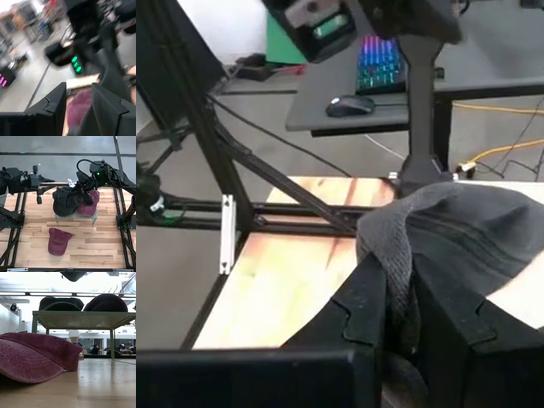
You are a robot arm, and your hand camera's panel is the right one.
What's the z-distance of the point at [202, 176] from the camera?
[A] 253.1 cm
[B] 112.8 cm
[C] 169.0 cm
[A] 253.1 cm
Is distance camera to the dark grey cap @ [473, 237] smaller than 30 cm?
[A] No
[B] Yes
[B] Yes
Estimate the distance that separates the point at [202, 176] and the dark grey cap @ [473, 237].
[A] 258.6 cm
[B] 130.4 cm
[A] 258.6 cm
